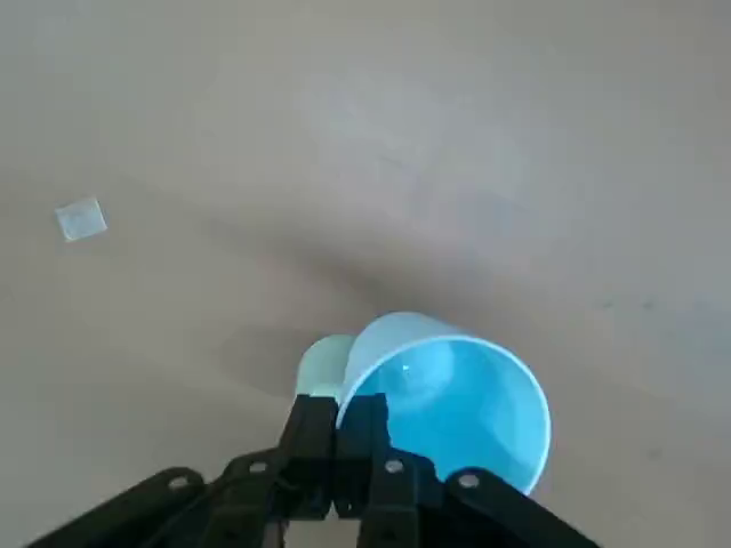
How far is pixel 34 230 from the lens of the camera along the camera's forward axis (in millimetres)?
391

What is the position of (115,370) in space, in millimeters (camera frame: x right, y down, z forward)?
(-236, 86, 410)

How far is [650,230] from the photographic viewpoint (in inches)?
13.97

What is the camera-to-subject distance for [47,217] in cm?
38.8

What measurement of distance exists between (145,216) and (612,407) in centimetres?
44.0

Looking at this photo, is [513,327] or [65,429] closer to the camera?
[513,327]

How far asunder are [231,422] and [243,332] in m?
0.090

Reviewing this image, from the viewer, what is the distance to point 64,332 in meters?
0.407

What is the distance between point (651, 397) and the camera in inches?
14.94

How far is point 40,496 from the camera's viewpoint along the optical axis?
44.0 cm

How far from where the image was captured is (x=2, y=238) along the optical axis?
394mm

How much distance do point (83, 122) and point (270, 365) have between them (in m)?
0.262

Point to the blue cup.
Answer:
(457,399)

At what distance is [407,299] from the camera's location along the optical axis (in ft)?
1.242

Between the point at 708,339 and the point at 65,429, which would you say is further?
the point at 65,429

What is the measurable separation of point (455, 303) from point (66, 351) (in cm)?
36.1

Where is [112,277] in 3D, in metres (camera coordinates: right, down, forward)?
(-0.230, -0.001, 0.393)

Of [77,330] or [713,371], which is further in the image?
[77,330]
